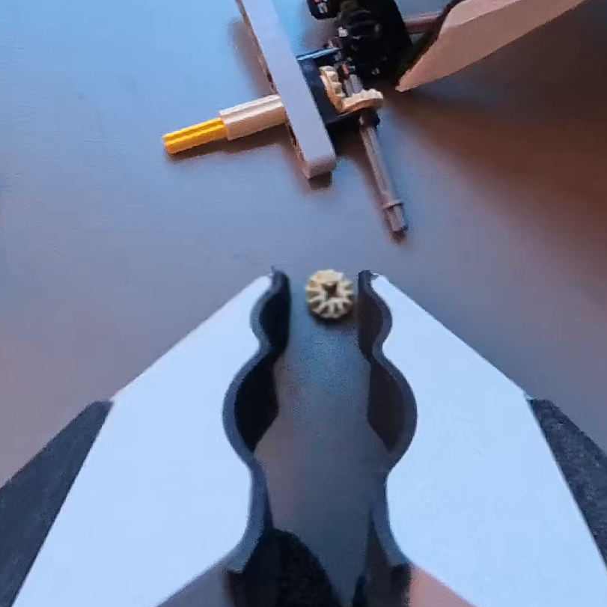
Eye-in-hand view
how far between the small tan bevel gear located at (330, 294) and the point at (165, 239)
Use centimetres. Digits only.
4.3
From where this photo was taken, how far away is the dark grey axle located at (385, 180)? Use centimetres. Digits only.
16.1
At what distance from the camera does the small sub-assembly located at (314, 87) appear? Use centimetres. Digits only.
16.5
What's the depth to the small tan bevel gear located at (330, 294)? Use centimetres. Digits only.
15.5
